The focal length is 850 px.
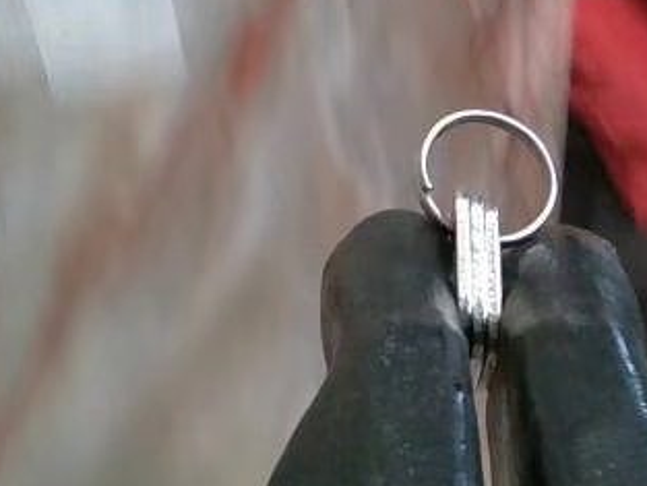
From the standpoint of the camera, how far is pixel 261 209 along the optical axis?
0.188 m

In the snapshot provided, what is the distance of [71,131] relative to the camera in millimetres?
130

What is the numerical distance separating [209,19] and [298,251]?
0.218 feet

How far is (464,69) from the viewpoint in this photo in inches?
11.81

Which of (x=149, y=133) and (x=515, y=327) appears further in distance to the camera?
(x=149, y=133)

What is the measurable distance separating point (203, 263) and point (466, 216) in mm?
86

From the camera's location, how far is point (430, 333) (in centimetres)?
7.2

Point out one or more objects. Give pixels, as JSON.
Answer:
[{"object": "key ring", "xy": [486, 180]}]

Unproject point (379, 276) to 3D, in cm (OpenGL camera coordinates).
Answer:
(0.6, -0.3, -8.4)

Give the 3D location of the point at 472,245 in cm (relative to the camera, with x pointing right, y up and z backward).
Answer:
(1.6, 0.0, -9.0)

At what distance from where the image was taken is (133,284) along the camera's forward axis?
0.151m

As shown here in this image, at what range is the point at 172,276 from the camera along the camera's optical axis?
161 mm

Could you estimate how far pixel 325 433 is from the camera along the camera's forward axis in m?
0.064

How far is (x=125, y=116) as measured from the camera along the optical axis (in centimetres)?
14.0

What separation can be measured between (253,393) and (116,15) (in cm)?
9.5

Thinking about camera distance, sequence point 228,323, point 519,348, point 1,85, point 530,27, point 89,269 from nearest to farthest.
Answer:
point 519,348 < point 1,85 < point 89,269 < point 228,323 < point 530,27

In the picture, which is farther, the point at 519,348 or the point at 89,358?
the point at 89,358
